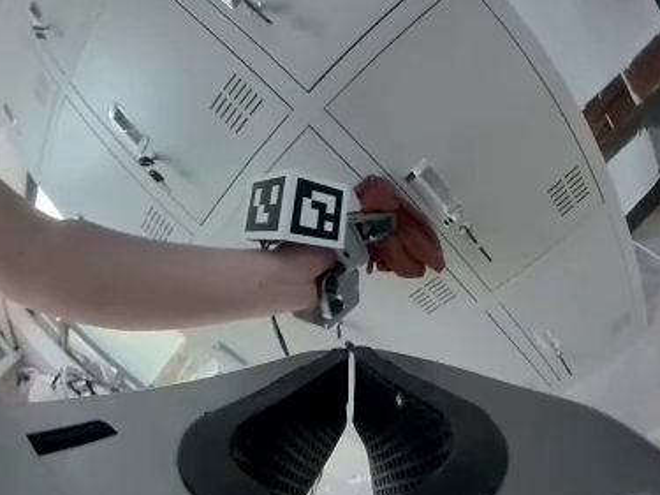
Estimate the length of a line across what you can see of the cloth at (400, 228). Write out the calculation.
Real size ~ 12.8 cm
Endpoints: (393, 185), (408, 277)
Apparent size = sqrt((408 - 393)**2 + (277 - 185)**2) = 93 px
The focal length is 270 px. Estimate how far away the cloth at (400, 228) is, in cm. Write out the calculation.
Distance from the camera = focal length * real size / apparent size = 270 * 12.8 / 93 = 37.2 cm
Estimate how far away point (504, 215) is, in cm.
35.6
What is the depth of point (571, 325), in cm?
42.3
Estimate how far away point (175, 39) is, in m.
0.313
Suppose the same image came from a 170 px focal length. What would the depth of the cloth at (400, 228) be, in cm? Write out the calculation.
Distance from the camera = focal length * real size / apparent size = 170 * 12.8 / 93 = 23.4 cm
